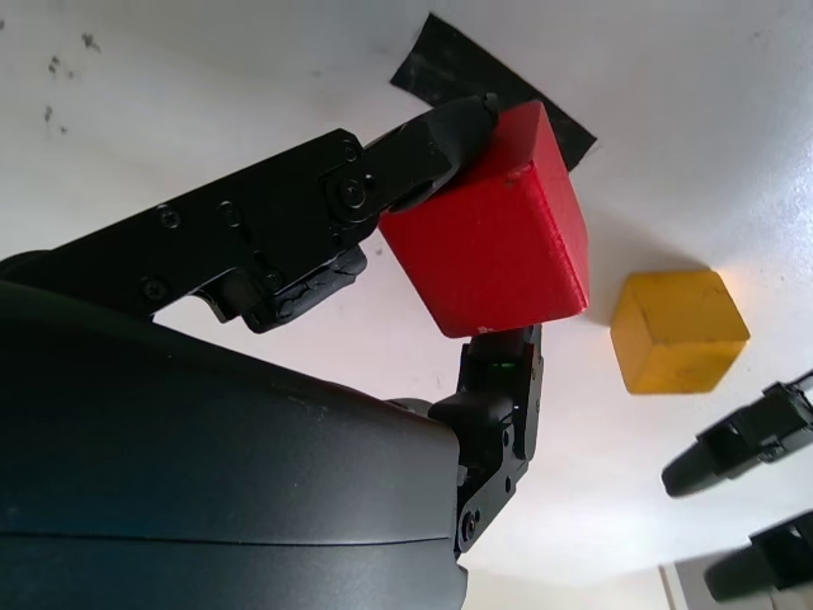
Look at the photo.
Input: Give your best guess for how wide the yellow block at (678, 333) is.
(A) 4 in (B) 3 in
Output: (B)
